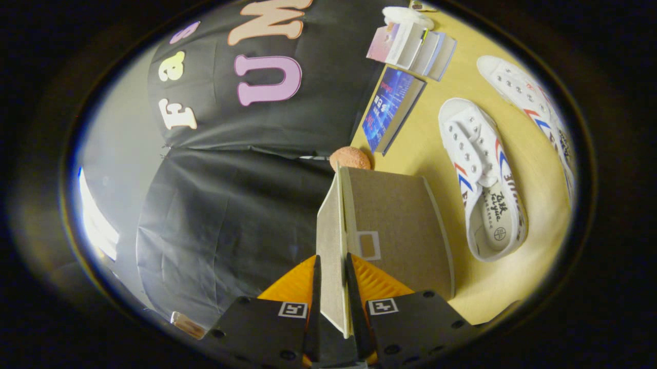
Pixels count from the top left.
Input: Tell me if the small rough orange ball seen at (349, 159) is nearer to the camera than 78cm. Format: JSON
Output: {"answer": true}
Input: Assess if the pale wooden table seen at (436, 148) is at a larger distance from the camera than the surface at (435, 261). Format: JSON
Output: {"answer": true}
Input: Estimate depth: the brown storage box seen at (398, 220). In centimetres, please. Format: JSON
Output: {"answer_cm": 20.5}
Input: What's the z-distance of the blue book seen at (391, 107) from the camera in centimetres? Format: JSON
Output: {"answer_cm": 34.5}
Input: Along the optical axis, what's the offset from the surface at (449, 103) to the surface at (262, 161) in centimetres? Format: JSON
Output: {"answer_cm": 71.9}
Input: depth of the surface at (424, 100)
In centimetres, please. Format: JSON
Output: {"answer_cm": 27.2}
